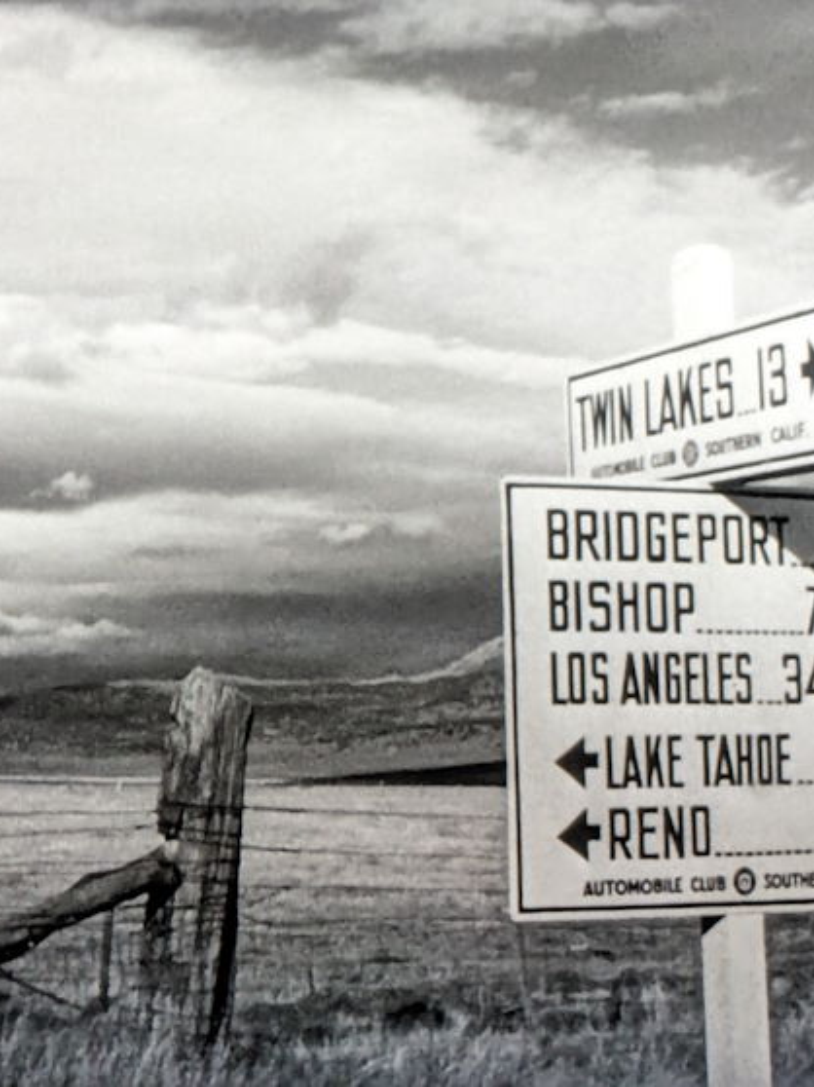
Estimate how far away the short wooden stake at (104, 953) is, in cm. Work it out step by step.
Edge pixels: (108, 910), (103, 1009)
Real span ≈ 33.6 cm
Apparent span = √((108 − 103)² + (1009 − 910)²) = 99 px
Focal length ≈ 2010 px
Depth = focal length × real span ÷ apparent span = 2010 × 33.6 ÷ 99 = 682.2 cm
